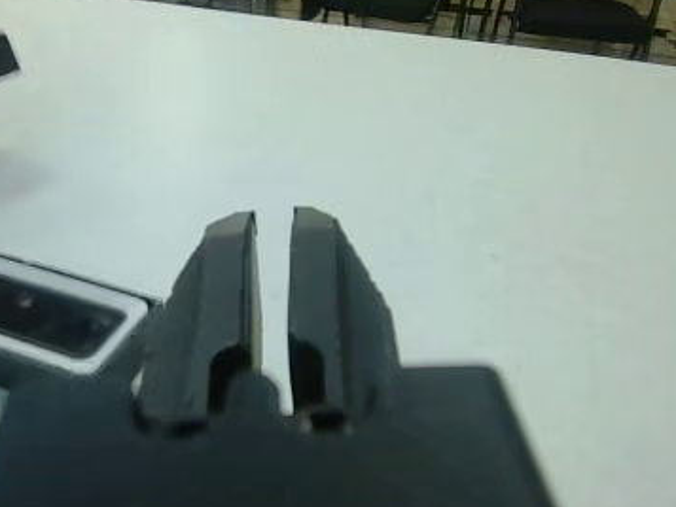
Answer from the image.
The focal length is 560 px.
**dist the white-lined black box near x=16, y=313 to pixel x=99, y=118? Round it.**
around 10 inches

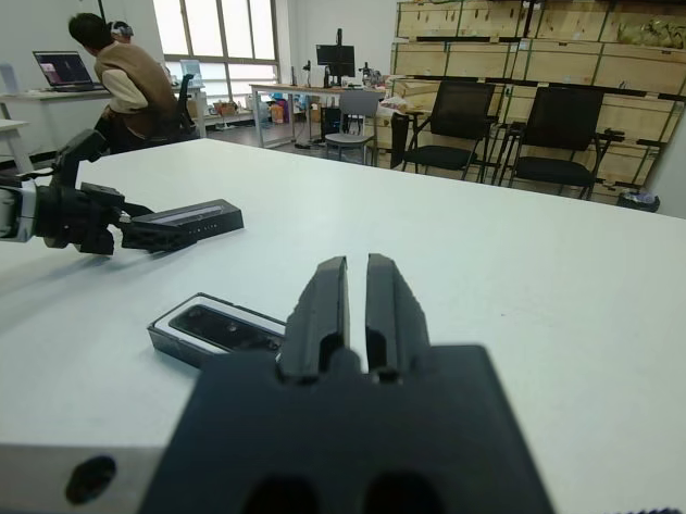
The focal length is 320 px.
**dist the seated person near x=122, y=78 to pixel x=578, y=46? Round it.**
around 111 inches

